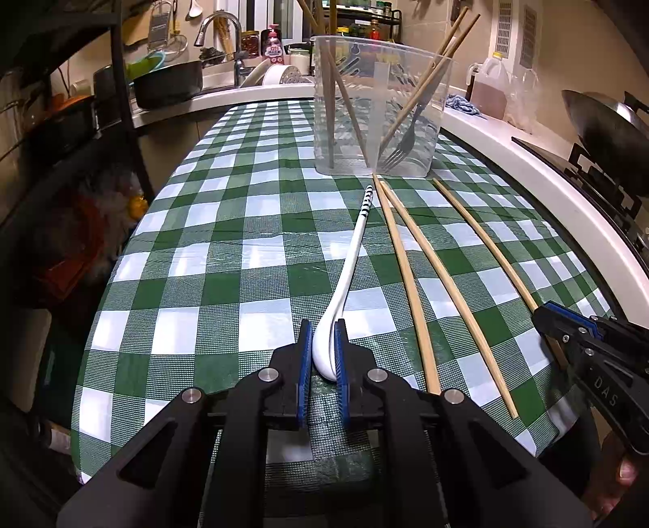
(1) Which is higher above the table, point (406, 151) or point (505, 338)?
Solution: Point (406, 151) is higher.
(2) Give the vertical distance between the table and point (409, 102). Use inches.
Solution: Its height is 3.4 inches.
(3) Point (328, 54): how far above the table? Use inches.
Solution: It's 5.2 inches up.
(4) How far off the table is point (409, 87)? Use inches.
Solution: It's 4.1 inches up.
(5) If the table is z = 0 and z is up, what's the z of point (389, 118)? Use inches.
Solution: Its height is 2.6 inches.
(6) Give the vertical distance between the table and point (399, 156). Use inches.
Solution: Its height is 0.9 inches.
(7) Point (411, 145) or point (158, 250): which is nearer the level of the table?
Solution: Point (158, 250) is lower.
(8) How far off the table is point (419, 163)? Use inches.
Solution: It's 0.6 inches up.
